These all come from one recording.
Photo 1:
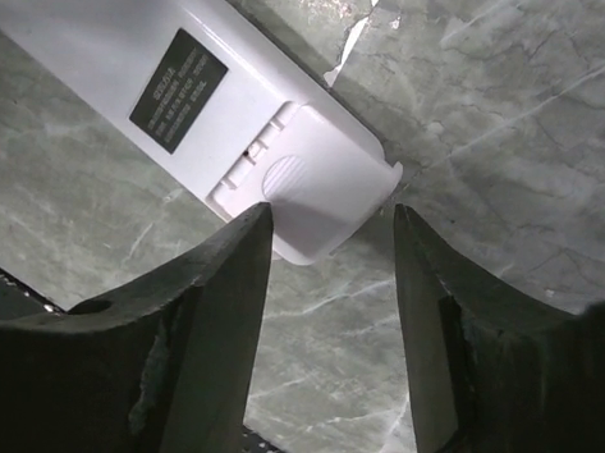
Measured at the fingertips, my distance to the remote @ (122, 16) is 8 cm.
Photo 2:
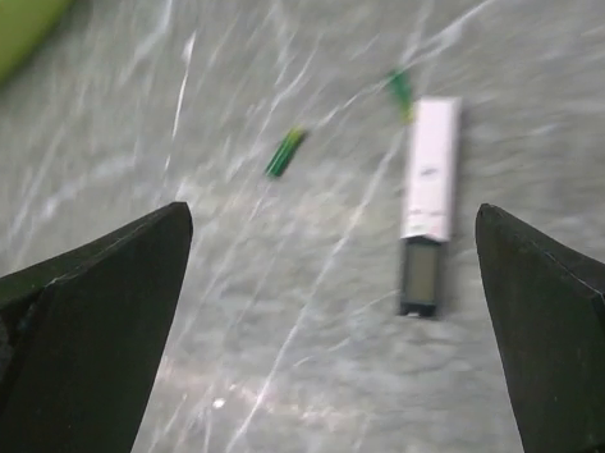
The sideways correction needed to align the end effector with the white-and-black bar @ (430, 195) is 6 cm to the right.
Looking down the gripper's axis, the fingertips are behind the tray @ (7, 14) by 29 cm.
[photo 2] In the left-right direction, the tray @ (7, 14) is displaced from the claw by 30 cm to the left.
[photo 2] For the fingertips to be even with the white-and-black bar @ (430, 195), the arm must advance 12 cm.
